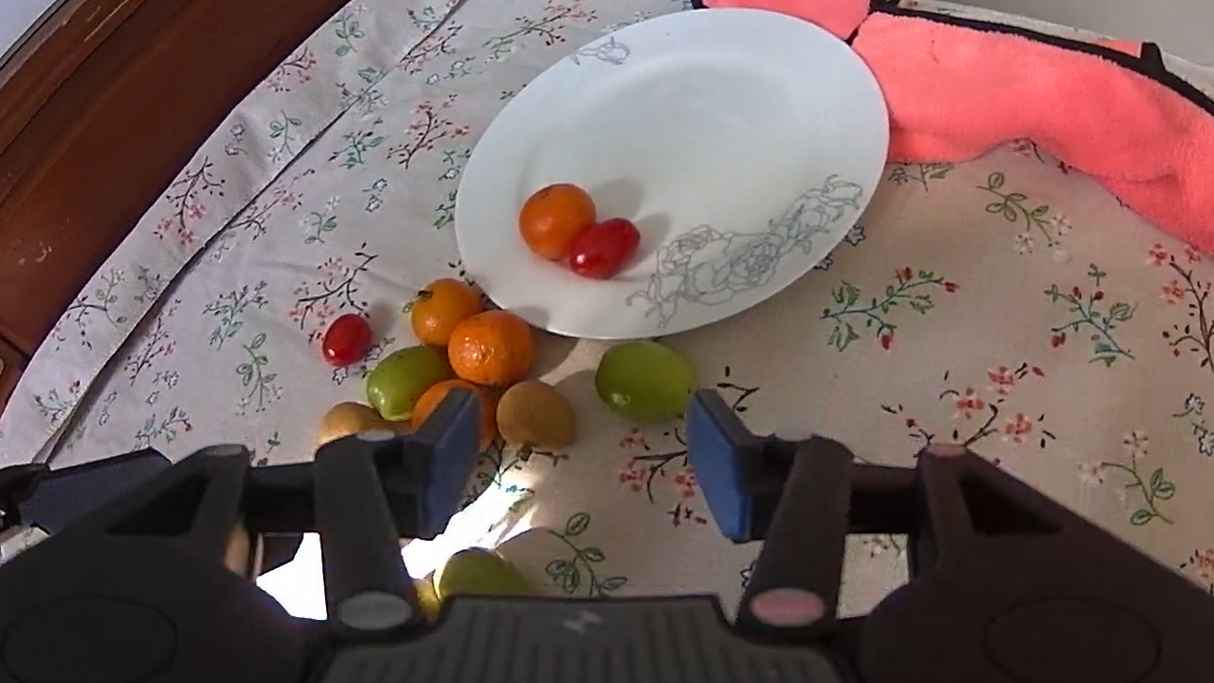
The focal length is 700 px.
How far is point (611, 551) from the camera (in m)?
0.224
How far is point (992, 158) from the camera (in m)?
0.275
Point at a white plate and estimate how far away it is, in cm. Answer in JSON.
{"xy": [728, 131], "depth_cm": 32.5}
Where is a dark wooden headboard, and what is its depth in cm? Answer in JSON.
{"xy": [47, 170], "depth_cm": 35.1}
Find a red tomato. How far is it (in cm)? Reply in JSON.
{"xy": [601, 250], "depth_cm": 28.4}
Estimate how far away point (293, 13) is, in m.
0.483
